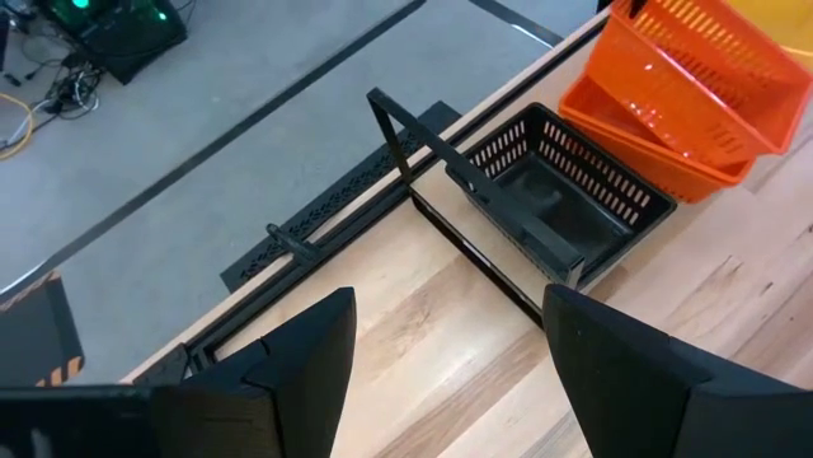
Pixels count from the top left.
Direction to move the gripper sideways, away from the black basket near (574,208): left.
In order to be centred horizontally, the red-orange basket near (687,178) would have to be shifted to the left.
